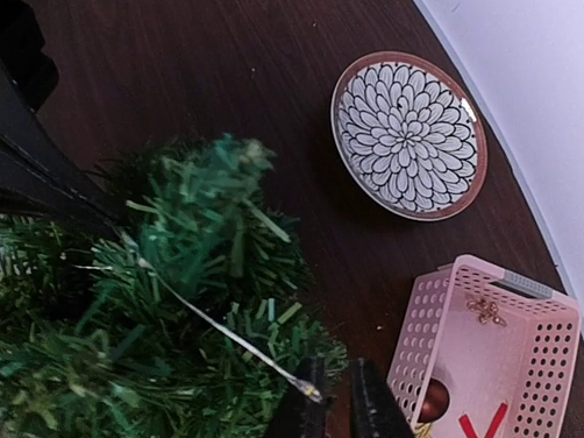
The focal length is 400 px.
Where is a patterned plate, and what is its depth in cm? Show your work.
Location: (408, 133)
Opposite edges: (344, 71), (473, 200)
Size in pixels = sqrt((473 - 344)^2 + (200 - 71)^2) = 182 px
Physical size ≈ 20.5 cm
Distance from the camera = focal length * physical size / size in pixels = 400 * 20.5 / 182 = 45.1 cm
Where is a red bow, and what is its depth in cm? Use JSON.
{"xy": [465, 422], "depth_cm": 37.3}
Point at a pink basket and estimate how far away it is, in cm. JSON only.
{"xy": [517, 364], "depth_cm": 41.9}
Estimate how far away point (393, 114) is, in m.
0.465
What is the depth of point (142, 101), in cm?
37.2
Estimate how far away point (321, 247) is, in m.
0.391
